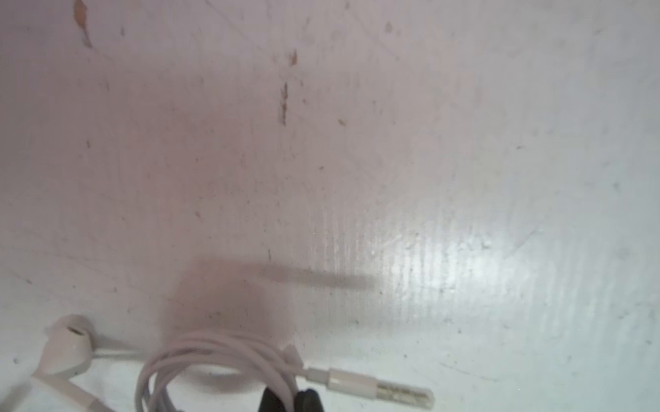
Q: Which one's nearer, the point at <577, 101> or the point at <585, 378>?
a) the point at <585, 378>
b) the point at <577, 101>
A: b
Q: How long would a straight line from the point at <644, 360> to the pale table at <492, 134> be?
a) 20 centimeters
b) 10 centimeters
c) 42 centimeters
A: b
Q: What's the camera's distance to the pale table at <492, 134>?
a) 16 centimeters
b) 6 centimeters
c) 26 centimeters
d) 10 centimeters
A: d
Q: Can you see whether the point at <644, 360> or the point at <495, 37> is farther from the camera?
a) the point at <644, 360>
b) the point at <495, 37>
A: a
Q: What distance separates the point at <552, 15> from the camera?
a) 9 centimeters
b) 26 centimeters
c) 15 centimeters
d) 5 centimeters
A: a
